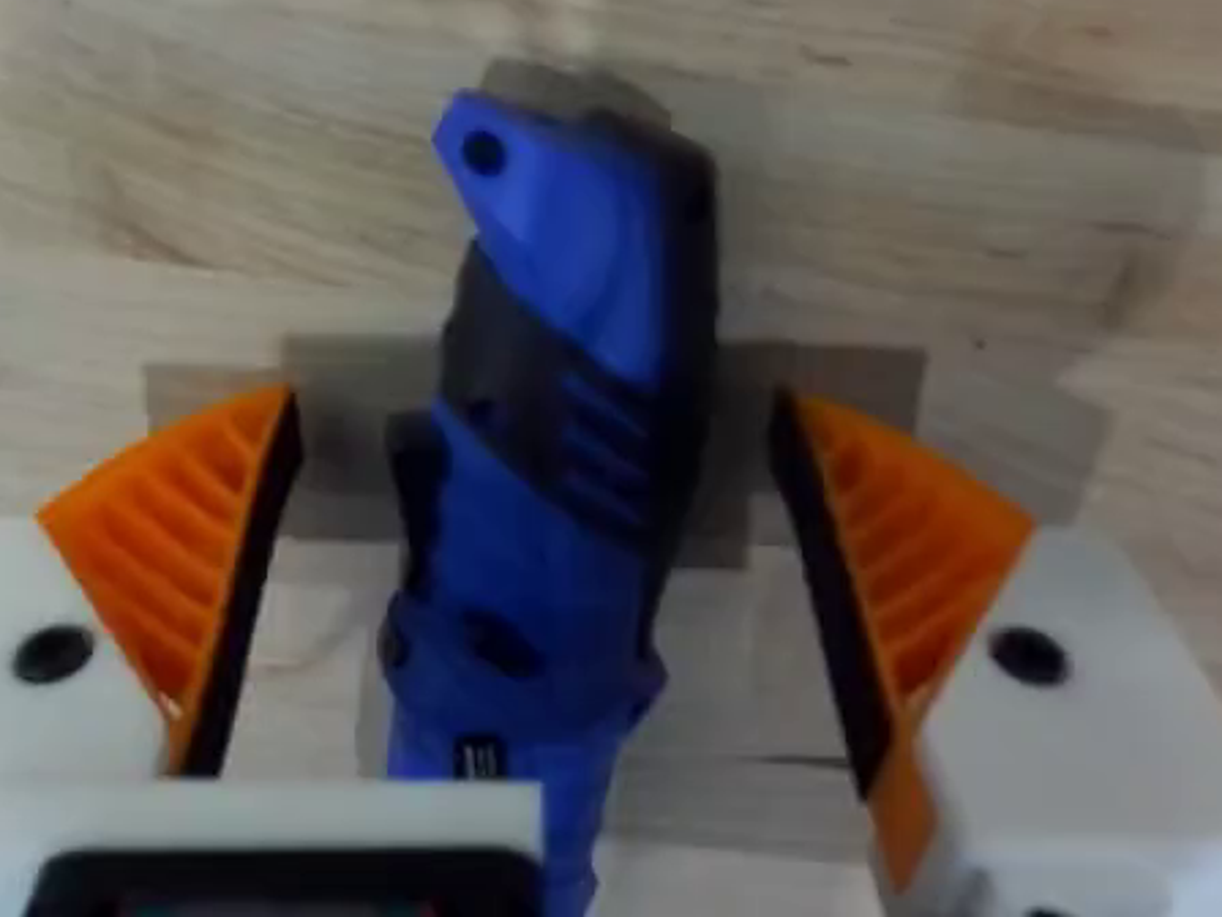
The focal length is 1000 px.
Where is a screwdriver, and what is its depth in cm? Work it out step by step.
Position in the image: (546, 454)
Endpoints: (394, 468), (685, 513)
Span in pixels = √((685 − 394)² + (513 − 468)²) = 294 px
Actual span ≈ 5.2 cm
Depth = focal length × actual span / span in pixels = 1000 × 5.2 / 294 = 17.7 cm
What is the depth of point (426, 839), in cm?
8.2
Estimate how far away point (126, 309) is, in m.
0.197
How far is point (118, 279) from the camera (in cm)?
19.5
